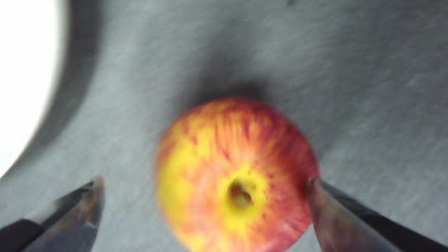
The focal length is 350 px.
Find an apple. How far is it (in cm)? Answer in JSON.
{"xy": [236, 166], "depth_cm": 13.1}
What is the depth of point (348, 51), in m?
0.19
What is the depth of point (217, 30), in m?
0.19
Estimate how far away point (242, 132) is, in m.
0.13
